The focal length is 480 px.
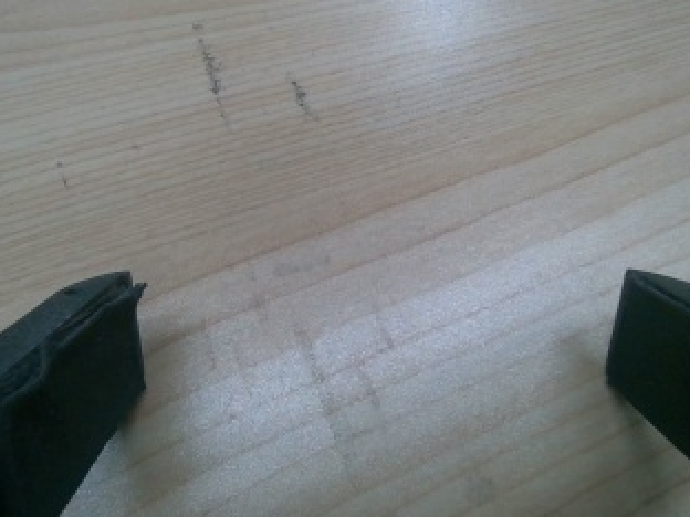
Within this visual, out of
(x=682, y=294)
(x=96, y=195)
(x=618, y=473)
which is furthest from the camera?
(x=96, y=195)

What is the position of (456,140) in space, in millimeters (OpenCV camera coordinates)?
(29, -31, 126)

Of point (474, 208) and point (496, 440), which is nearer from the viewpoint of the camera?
point (496, 440)

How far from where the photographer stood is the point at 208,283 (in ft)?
0.345

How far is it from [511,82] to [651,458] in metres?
0.098

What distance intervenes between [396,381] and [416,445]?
0.013 meters

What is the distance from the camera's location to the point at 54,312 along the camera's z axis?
6.9 cm

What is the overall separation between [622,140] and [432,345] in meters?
0.078

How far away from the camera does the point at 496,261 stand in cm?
11.0

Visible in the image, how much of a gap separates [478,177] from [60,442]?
0.102 m

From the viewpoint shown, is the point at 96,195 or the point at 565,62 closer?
the point at 96,195

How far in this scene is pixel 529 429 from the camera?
0.309 feet

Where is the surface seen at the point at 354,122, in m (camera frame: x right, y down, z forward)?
(0.002, -0.036, 0.127)

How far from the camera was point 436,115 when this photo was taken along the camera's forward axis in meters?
0.129

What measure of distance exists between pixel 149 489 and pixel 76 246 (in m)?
0.057

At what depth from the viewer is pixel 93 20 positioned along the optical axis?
14.2cm

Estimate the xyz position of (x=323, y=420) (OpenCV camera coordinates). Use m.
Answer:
(-0.004, 0.032, 0.093)

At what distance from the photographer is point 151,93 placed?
5.08 inches

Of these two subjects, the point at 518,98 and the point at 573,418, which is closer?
the point at 573,418

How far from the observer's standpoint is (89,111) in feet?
0.413

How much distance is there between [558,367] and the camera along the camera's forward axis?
10.0cm

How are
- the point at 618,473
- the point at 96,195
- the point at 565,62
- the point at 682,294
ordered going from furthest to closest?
the point at 565,62 > the point at 96,195 > the point at 618,473 > the point at 682,294

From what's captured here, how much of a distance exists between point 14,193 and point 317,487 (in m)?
0.099
